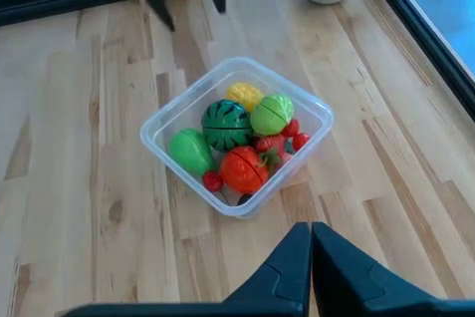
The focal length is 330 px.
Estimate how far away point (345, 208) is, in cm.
38.0
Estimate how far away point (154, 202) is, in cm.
39.5
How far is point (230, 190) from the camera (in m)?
0.392
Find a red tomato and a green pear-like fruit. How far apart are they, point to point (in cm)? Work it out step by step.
Red tomato: at (301, 139), depth ~ 38.2 cm
Green pear-like fruit: at (188, 148), depth ~ 37.5 cm
Difference in the image plane ~ 13.0 cm
Depth difference = 38.2 - 37.5 = 0.7 cm
Straight-line distance = sqrt(difference in the image plane**2 + depth difference**2) = sqrt(13.0**2 + 0.7**2) = 13.0 cm
